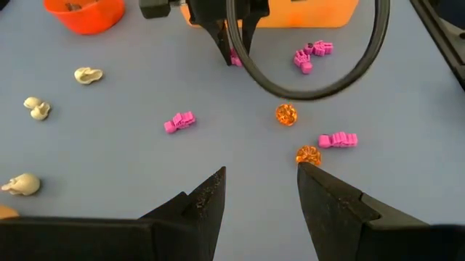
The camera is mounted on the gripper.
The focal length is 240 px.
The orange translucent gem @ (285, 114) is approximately 2.0 cm in width.
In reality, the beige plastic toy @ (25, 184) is 1.9 cm wide.
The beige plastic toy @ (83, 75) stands 1.6 cm high.
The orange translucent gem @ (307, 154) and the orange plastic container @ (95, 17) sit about 37.2 cm from each other.
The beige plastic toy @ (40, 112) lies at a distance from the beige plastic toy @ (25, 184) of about 10.1 cm.
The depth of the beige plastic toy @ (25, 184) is 23.7 cm.
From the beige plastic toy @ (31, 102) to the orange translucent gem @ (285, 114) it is 32.3 cm.
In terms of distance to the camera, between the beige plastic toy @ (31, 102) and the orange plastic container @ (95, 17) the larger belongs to the orange plastic container.
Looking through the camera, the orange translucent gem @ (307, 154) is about 22.3 cm away.
